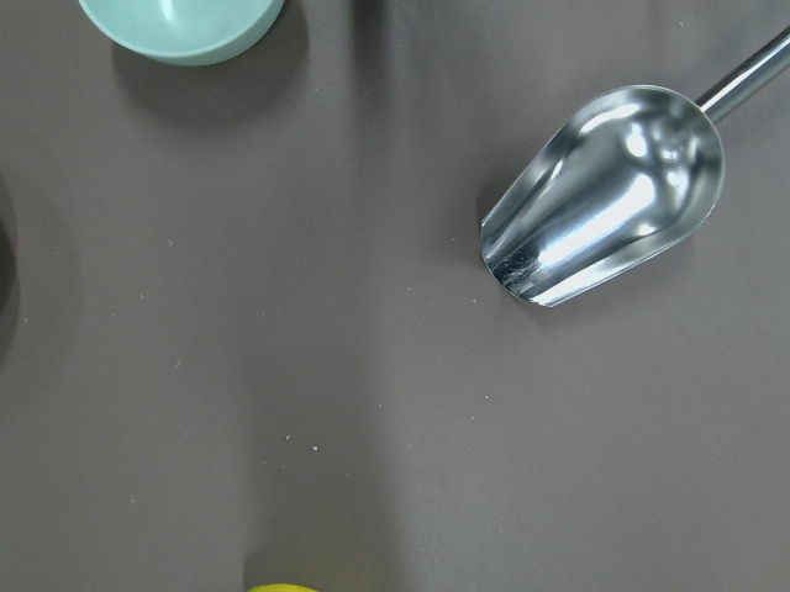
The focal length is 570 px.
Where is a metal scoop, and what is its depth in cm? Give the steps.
Pixel: (626, 179)
Endpoints: (607, 93), (688, 234)
Apparent span = √((688 - 607)² + (234 - 93)²) = 163 px
True span ≈ 9.6 cm
Depth = focal length × true span / apparent span = 570 × 9.6 / 163 = 33.6 cm
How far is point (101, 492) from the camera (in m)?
0.387
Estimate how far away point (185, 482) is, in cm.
38.5
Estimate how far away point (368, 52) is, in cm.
38.3
